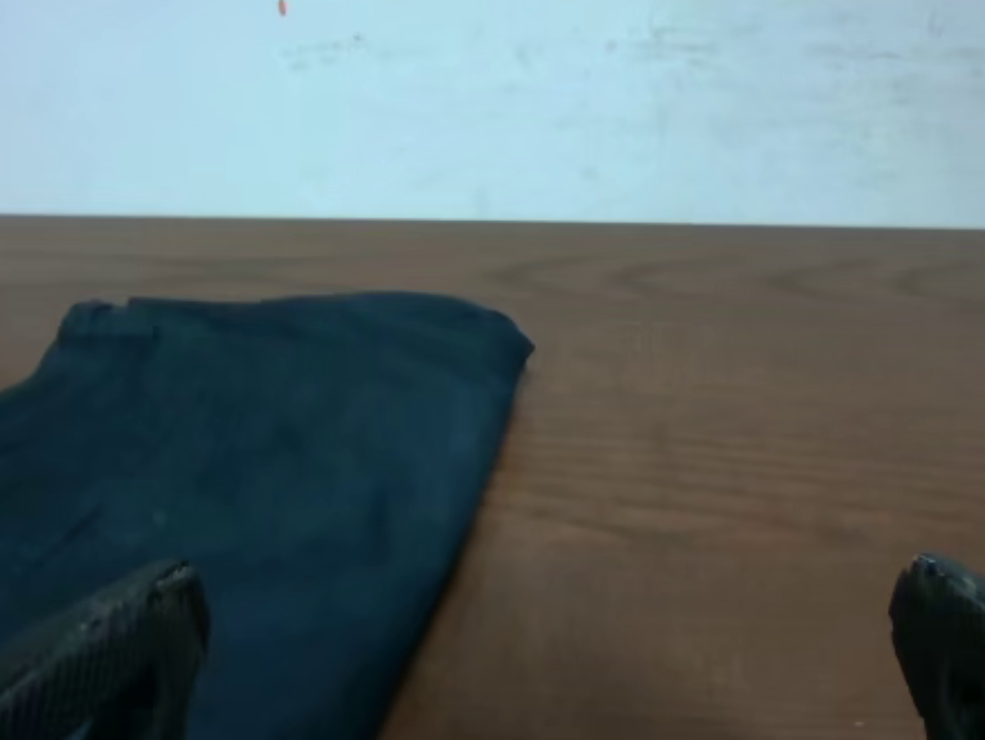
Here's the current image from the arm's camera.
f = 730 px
To reach the dark cloth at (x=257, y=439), the hand has to go left.
The remaining forward travel before the fingers are even with the dark cloth is 19.4 cm.
